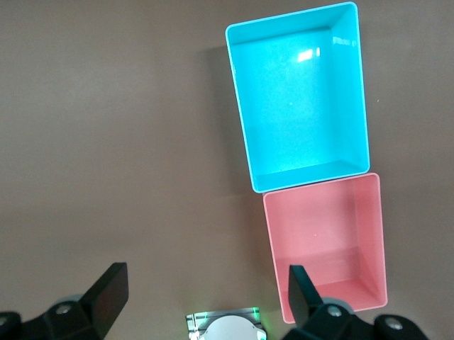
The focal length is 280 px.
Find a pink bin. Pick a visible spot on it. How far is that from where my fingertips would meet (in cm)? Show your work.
Where the fingertips would meet: at (210, 270), depth ≈ 16.4 cm
Pink bin: at (326, 234), depth ≈ 68.9 cm
Ahead = object depth − fingertip depth = 68.9 − 16.4 = 52.5 cm
Right of the fingertips ≈ 25.7 cm
Down from the fingertips ≈ 9.9 cm
Total distance = √(ahead² + right² + down²) = √(52.5² + 25.7² + 9.9²) = 59.3 cm
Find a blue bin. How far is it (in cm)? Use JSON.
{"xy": [298, 99], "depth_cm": 62.0}
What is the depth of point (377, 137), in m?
0.64
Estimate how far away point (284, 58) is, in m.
0.60
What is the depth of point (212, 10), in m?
0.58
